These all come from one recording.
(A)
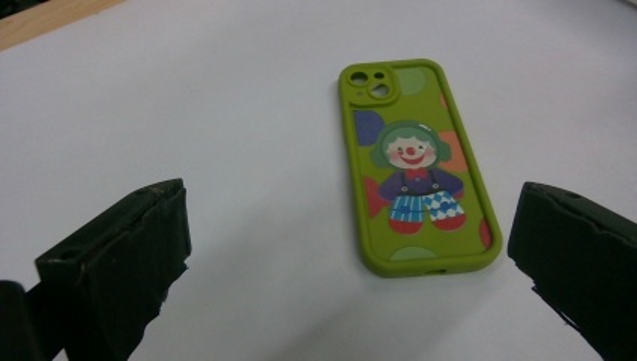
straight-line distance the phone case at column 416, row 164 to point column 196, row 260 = 142mm
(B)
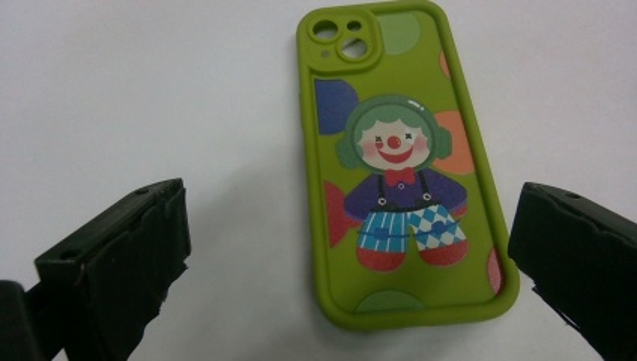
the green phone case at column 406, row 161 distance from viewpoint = 137mm
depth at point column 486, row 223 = 127mm
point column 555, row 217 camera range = 73mm
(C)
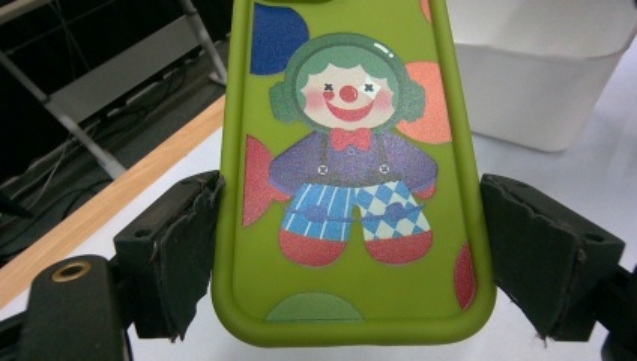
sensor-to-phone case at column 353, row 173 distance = 88mm
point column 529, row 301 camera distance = 68mm
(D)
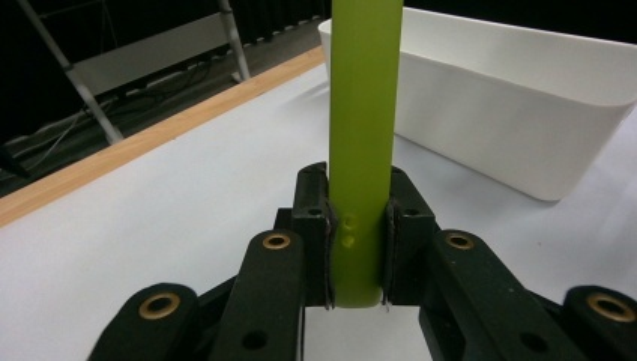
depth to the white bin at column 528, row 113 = 225mm
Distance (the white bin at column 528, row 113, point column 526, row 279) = 113mm
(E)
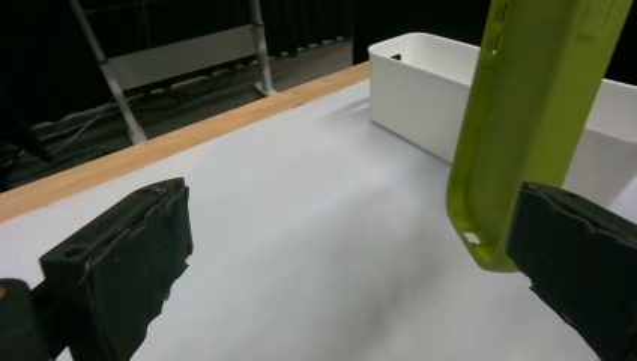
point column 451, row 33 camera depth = 1106mm
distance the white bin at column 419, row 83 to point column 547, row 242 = 287mm
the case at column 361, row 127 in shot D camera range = 81mm
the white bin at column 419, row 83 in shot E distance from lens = 336mm
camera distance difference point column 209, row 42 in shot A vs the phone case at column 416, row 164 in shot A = 80mm
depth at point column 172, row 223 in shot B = 75mm
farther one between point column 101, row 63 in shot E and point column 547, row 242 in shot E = point column 101, row 63 in shot E
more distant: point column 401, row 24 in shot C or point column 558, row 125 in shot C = point column 558, row 125 in shot C
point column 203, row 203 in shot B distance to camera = 147mm
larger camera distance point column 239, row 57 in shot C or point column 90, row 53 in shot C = point column 90, row 53 in shot C
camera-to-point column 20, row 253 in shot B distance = 144mm
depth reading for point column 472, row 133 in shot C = 318mm
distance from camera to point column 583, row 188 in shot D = 267mm
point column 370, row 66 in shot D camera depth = 78mm
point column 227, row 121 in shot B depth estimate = 161mm
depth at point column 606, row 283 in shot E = 64mm
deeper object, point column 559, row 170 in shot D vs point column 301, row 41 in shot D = point column 301, row 41 in shot D
